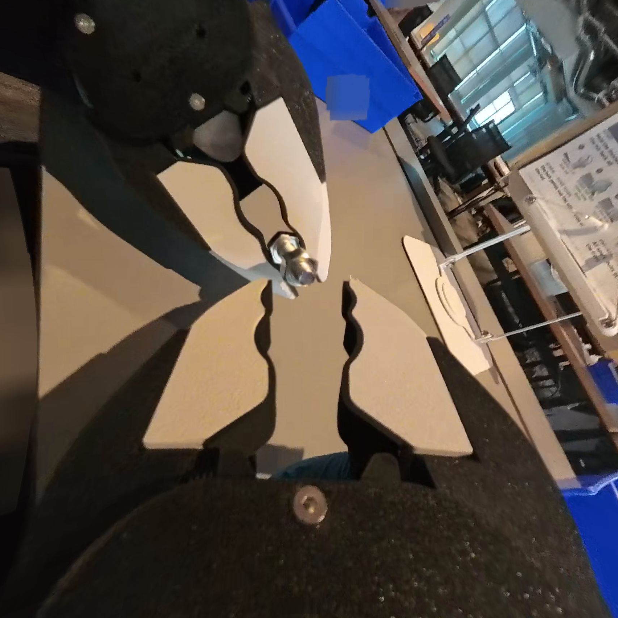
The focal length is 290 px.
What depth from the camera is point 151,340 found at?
150 mm

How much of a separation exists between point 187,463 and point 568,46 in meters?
7.96

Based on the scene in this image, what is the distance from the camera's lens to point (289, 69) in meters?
0.12

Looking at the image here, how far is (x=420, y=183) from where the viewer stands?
699 millimetres

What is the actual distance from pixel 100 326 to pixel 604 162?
23.24 inches

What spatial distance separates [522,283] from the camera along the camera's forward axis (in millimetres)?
1641

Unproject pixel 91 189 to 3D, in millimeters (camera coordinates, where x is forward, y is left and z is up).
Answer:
(159, 121, 67)

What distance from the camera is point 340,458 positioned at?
185 millimetres

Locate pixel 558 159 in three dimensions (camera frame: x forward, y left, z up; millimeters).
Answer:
(415, -358, 217)

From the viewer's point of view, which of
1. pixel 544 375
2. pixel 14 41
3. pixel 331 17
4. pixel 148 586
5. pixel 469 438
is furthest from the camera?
pixel 544 375

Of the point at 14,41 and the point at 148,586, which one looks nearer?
the point at 148,586

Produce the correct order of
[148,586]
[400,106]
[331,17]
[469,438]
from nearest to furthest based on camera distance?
1. [148,586]
2. [469,438]
3. [331,17]
4. [400,106]

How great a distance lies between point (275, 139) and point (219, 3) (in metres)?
0.05

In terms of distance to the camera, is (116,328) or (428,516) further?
(116,328)

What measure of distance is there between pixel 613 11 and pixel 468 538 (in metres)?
7.37

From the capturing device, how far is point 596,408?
1.36 m

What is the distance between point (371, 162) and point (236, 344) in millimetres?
524

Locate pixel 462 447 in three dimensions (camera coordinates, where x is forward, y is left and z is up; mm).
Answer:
(65, -33, -30)

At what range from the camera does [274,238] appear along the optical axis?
0.15 metres

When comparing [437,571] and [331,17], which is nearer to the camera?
[437,571]

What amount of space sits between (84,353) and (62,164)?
0.349 ft

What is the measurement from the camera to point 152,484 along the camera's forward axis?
5.6 cm

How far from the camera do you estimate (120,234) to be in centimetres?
16.1
